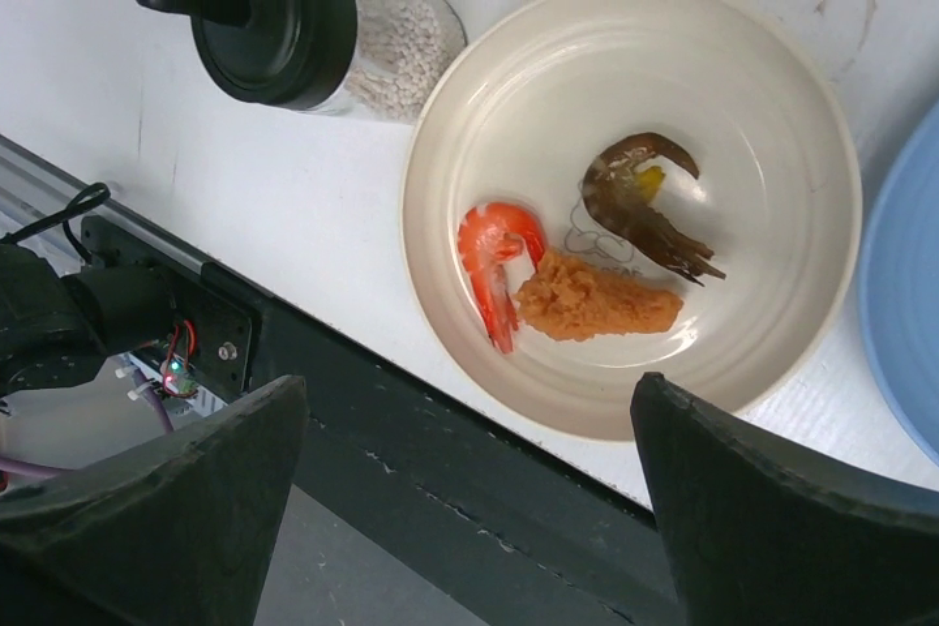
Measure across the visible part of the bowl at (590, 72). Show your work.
True size ~ 19.6 cm
Edges: (402, 220), (860, 220)
Size in the image = 860 - 402 = 458 px
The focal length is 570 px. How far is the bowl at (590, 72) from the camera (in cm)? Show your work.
Depth = focal length * true size / size in the image = 570 * 19.6 / 458 = 24.4 cm
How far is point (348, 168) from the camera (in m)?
0.329
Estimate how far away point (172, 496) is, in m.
0.084
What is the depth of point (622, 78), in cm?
24.4
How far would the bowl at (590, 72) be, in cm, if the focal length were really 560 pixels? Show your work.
Depth = focal length * true size / size in the image = 560 * 19.6 / 458 = 24.0 cm
